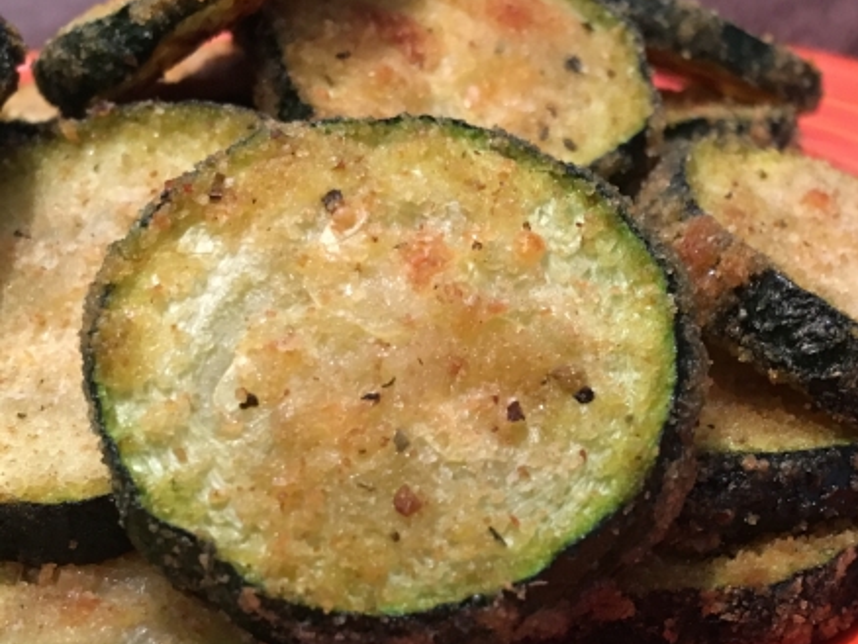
1. How far back from the lens is the breaded zucchini slice at (390, 388)?
(A) 5.6 centimetres
(B) 17.3 centimetres
(C) 9.8 centimetres
B
